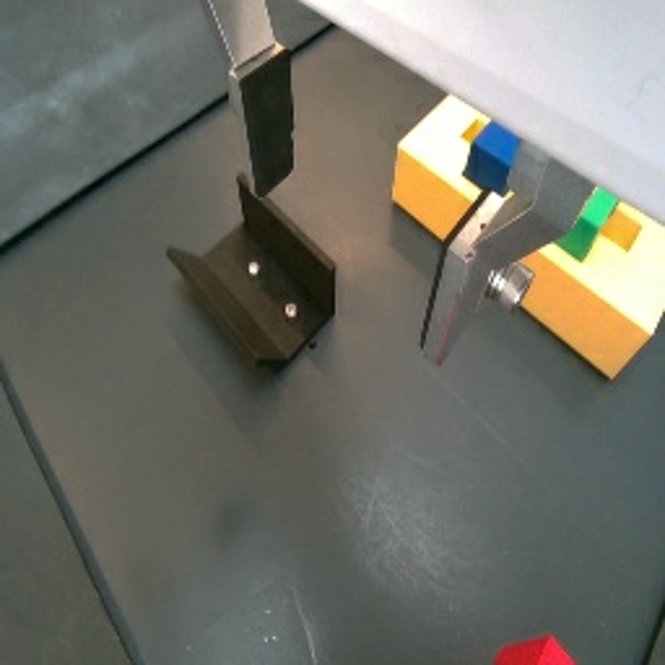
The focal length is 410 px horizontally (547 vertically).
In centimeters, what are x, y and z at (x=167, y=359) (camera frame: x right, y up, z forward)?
(-13.3, -1.7, 34.1)

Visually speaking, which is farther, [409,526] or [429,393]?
[429,393]

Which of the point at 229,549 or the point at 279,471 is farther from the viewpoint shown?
the point at 279,471

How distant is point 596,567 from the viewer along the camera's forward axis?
0.892ft

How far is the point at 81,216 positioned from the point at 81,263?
0.050 m

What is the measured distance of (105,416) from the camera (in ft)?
1.047

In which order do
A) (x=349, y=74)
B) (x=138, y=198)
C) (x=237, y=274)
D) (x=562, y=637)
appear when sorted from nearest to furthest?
(x=562, y=637) → (x=237, y=274) → (x=138, y=198) → (x=349, y=74)

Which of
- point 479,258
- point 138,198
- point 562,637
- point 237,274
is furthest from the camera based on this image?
point 138,198

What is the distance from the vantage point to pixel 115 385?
0.331m

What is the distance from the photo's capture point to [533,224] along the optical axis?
9.3cm

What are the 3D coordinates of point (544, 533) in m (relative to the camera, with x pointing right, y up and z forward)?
(0.153, -0.106, 0.281)

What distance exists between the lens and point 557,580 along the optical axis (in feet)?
0.881

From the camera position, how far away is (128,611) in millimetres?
262

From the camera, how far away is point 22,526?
0.259 m

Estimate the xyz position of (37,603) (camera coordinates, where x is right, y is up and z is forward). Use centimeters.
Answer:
(-16.9, -12.0, 23.6)

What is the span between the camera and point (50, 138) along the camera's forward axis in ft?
1.398

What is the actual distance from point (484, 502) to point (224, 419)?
0.200m

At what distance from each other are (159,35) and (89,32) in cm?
8.9

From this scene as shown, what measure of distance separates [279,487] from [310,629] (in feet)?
0.242

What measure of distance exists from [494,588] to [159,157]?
0.445 metres

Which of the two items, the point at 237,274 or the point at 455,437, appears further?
the point at 237,274

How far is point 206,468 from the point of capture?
302 millimetres

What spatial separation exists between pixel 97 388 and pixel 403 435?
0.818ft
